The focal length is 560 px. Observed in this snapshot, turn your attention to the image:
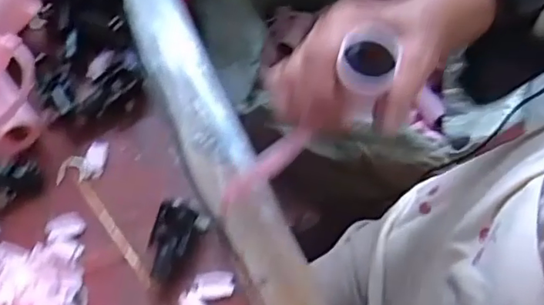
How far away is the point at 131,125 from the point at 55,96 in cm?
6.0

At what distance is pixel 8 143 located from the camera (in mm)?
400

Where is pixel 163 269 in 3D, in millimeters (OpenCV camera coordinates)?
(-70, 76, 354)

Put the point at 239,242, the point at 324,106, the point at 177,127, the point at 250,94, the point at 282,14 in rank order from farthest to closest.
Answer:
the point at 282,14, the point at 250,94, the point at 177,127, the point at 239,242, the point at 324,106

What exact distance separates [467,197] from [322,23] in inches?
6.64

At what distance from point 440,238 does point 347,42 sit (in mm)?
169

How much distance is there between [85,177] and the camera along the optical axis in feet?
1.283

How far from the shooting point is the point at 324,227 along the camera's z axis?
0.872m

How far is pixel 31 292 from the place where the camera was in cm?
35.2

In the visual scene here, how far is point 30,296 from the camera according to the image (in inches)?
13.80

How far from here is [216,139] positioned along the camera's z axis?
38.9cm

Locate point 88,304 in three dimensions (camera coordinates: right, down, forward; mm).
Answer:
(-123, 102, 361)

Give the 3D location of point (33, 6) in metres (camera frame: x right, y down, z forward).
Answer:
(-0.184, -0.113, 0.423)

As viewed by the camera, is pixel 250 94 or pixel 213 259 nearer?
pixel 213 259

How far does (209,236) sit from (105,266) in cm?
7.5

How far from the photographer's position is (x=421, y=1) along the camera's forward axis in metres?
0.351

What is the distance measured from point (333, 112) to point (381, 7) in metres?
0.084

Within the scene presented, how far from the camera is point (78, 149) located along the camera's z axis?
40.5cm

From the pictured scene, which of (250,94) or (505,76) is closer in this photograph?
(505,76)

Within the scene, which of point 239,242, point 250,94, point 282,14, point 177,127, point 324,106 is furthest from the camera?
point 282,14

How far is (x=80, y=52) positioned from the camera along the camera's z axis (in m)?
0.426

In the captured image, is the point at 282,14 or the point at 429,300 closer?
the point at 429,300

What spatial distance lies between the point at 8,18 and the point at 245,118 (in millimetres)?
274
